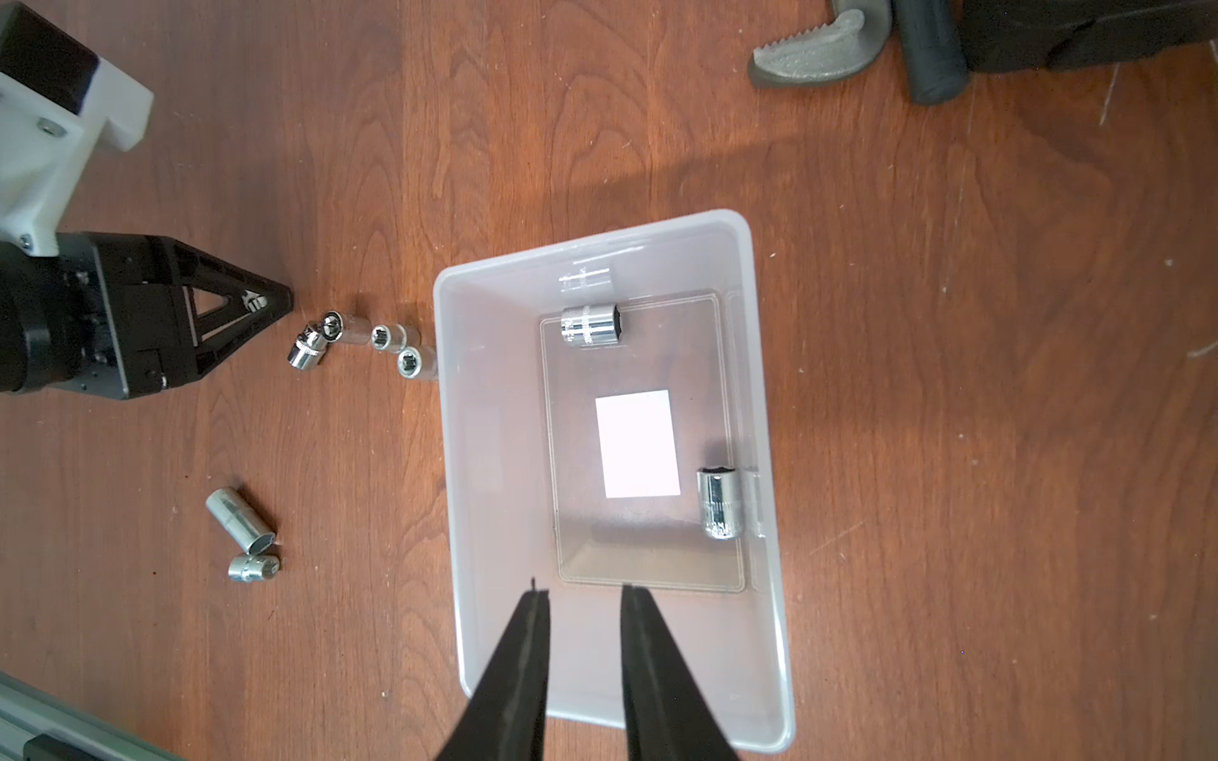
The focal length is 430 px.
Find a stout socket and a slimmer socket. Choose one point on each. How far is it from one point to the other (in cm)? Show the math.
Stout socket: pixel (592, 325), depth ~ 19.2 cm
Slimmer socket: pixel (720, 501), depth ~ 17.4 cm
Offset across the image ~ 8.6 cm
Depth offset = 19.2 - 17.4 = 1.8 cm
Distance = sqrt(offset across the image**2 + depth offset**2) = sqrt(8.6**2 + 1.8**2) = 8.8 cm
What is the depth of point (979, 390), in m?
0.165
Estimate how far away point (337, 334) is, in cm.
24.7
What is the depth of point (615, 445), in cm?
20.6
